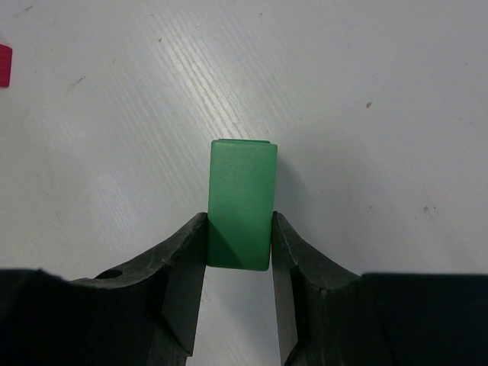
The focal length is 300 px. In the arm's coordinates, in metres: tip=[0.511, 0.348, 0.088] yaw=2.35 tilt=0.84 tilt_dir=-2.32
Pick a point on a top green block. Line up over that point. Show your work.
Top green block: at (242, 164)
Going straight down, the gripper lands at: (239, 219)
Gap right in the picture ≈ 0.003 m
Gap up in the picture ≈ 0.027 m
Picture right, in the arm's axes = (cos(yaw), sin(yaw)) = (cos(2.35), sin(2.35)) = (-0.703, 0.711)
Picture up, in the arm's axes = (-sin(yaw), cos(yaw)) = (-0.711, -0.703)
Move = gap right × picture right + gap up × picture up = 0.003 × (-0.703, 0.711) + 0.027 × (-0.711, -0.703) = (-0.021, -0.017) m
Target = tip + move = (0.511, 0.348) + (-0.021, -0.017) = (0.490, 0.331) m
Distance to move = √((-0.021)² + (-0.017)²) = 0.027 m
Lined up before moving (within 0.02 m)? 0.027 ≥ 0.02, so no
